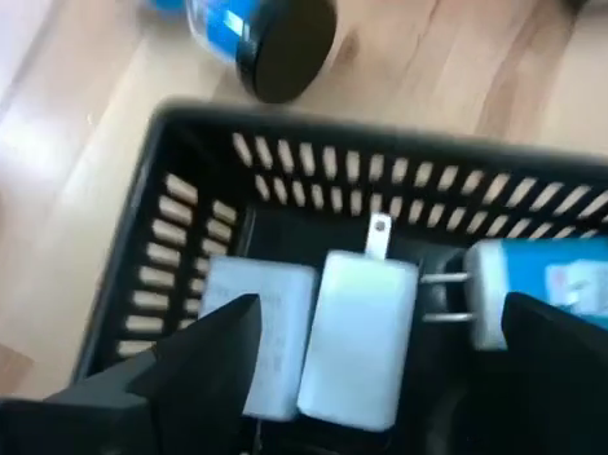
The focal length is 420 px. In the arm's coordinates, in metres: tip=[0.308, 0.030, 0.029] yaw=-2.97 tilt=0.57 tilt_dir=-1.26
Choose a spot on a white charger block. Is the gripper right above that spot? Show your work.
White charger block: pixel (356, 357)
Where the gripper would land: (385, 310)
Error right in the picture ≈ -0.008 m
Error up in the picture ≈ -0.013 m
Picture right, in the arm's axes = (cos(yaw), sin(yaw)) = (cos(-2.97), sin(-2.97)) = (-0.985, -0.171)
Picture up, in the arm's axes = (-sin(yaw), cos(yaw)) = (0.171, -0.985)
Move = error right · picture right + error up · picture up = -0.008 · (-0.985, -0.171) + (-0.013) · (0.171, -0.985) = (0.006, 0.014) m
Target = tip + move = (0.308, 0.030) + (0.006, 0.014) = (0.314, 0.044) m
Length of the move = √(0.006² + 0.014²) = 0.015 m
Lined up (within 0.02 m)? 0.015 < 0.02, so yes
